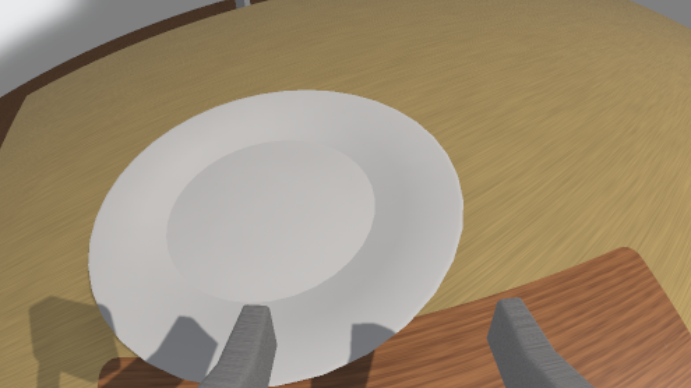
Query: Where is the plate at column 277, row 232 left-right relative to the gripper fingers, and how far?
1: left: 60 millimetres 2: right: 60 millimetres
Result: 1
Query: Along the gripper's pointing direction, would the plate lie beyond a 80 millimetres advance?
1: Yes 2: No
Result: 1
Query: Please give the horizontal and the vertical move that line up the jaws with point column 450, row 45.
1: left: 123 millimetres, then down: 85 millimetres 2: right: 123 millimetres, then up: 85 millimetres 3: right: 123 millimetres, then down: 85 millimetres 4: left: 123 millimetres, then up: 85 millimetres
Result: 2
Query: How far is point column 416, row 211 displaced sideways from the gripper fingers?
1: left: 30 millimetres 2: right: 30 millimetres
Result: 2
